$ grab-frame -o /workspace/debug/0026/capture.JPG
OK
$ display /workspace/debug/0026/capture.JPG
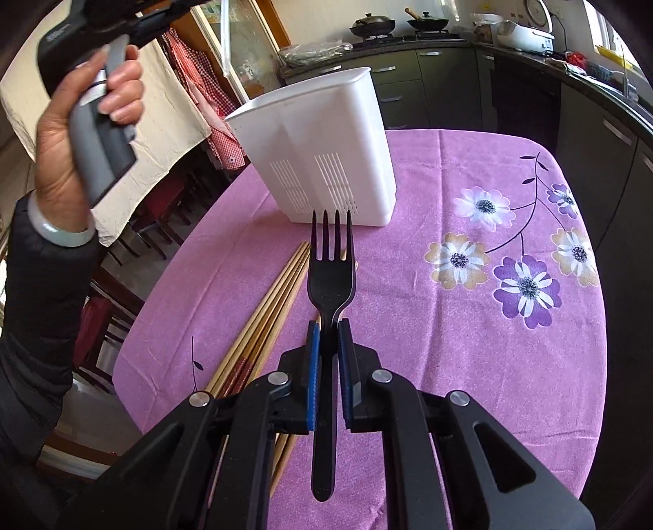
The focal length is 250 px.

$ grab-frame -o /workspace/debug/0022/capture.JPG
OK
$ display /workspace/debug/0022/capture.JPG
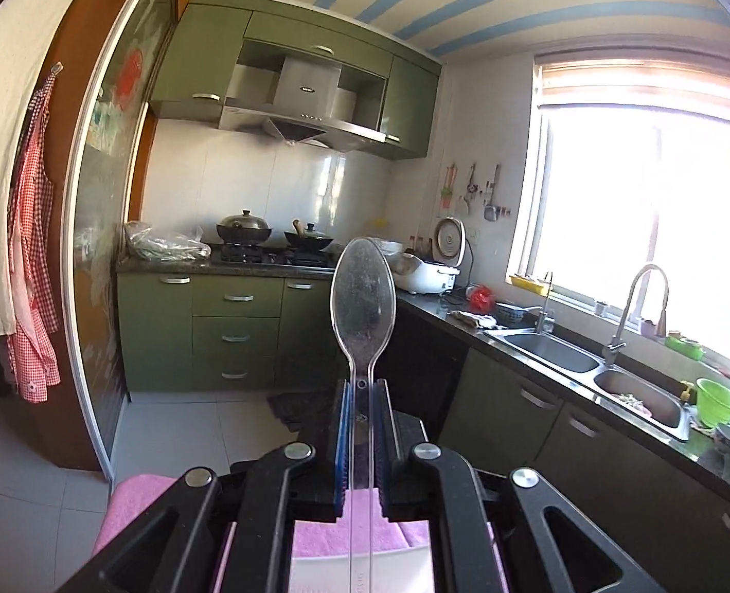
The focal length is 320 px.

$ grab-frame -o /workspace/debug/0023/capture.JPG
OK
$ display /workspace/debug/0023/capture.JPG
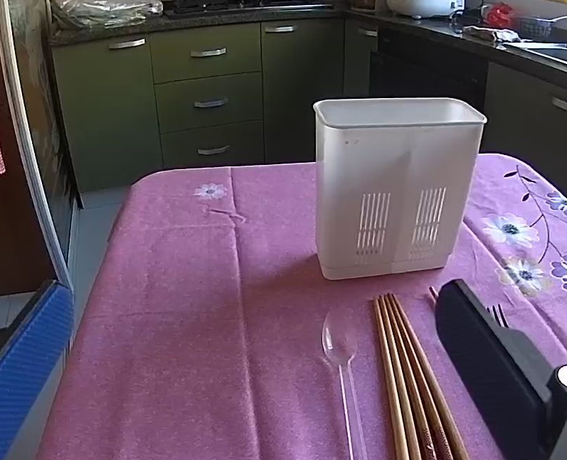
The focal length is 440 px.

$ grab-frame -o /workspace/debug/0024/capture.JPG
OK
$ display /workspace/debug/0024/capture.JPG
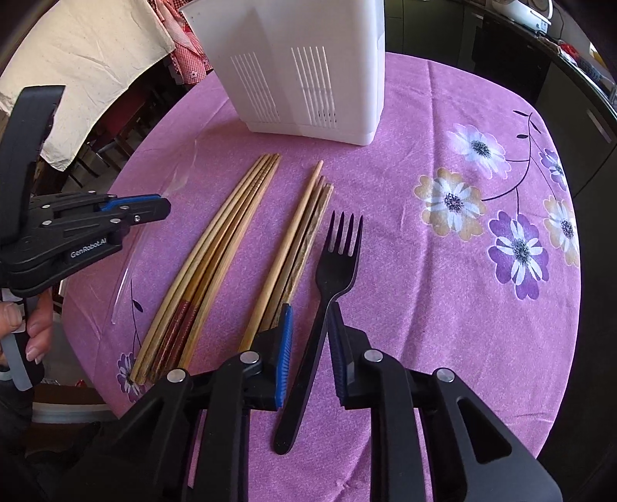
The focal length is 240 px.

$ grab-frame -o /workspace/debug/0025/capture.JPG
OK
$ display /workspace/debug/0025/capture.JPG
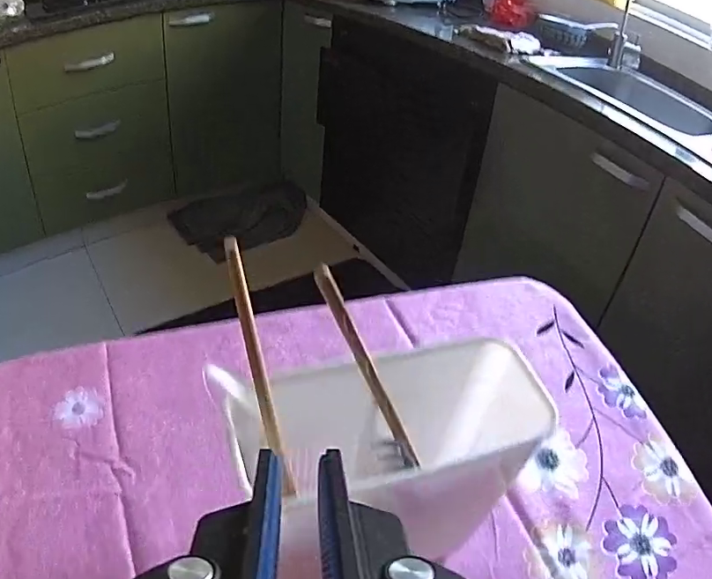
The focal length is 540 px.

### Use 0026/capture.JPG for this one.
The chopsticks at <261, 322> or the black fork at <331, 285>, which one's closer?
The black fork

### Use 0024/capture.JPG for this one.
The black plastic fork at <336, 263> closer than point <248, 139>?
Yes

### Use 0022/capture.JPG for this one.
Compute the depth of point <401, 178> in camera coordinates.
Roughly 2.232m

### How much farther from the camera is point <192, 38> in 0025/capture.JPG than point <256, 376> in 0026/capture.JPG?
1.271m

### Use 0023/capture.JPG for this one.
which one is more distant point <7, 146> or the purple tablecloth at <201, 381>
Point <7, 146>

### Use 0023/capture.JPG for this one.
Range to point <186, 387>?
Roughly 0.314m

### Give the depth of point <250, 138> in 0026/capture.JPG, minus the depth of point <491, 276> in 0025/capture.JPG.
-1.038m

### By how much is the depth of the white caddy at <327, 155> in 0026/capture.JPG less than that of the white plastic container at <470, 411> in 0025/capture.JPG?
0.061m

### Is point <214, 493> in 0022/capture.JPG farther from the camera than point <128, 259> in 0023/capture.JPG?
No

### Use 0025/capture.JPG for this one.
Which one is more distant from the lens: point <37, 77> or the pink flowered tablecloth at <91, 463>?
Point <37, 77>

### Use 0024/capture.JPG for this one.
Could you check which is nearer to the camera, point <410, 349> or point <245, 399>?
Point <245, 399>

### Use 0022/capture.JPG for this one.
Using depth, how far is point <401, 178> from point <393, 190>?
Roughly 0.114m

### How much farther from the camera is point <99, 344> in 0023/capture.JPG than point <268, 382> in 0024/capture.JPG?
0.271m

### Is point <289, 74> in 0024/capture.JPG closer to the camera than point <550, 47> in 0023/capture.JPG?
Yes

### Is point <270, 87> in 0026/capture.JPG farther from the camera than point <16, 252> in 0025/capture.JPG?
No

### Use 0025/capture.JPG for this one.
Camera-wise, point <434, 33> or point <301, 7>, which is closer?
Point <434, 33>

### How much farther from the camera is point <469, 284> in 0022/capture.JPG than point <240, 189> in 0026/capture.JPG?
1.243m

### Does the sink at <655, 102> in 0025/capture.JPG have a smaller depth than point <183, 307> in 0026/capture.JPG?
No

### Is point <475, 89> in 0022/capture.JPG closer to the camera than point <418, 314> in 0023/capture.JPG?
No

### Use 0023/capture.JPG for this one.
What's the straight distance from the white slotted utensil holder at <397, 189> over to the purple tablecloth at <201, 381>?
Roughly 0.221m

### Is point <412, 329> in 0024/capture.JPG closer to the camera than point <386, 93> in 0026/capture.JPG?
Yes

